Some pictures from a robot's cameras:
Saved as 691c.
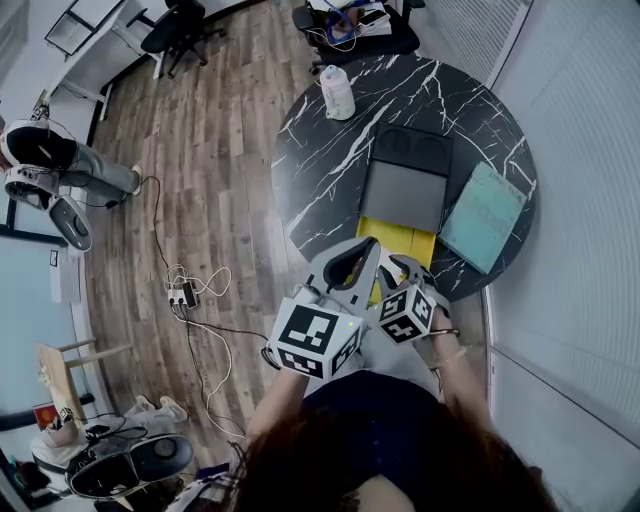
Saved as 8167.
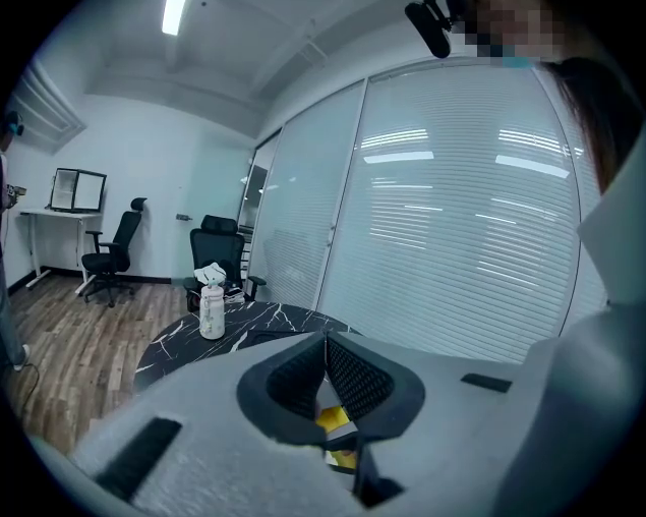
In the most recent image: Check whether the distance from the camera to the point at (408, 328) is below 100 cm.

yes

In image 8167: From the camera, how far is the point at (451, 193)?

48 cm

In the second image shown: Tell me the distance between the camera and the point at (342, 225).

82 cm

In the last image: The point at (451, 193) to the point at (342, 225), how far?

53 cm

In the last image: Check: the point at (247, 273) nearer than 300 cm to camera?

yes

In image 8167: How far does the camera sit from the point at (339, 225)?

83 cm

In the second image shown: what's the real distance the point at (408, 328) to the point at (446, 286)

23 cm

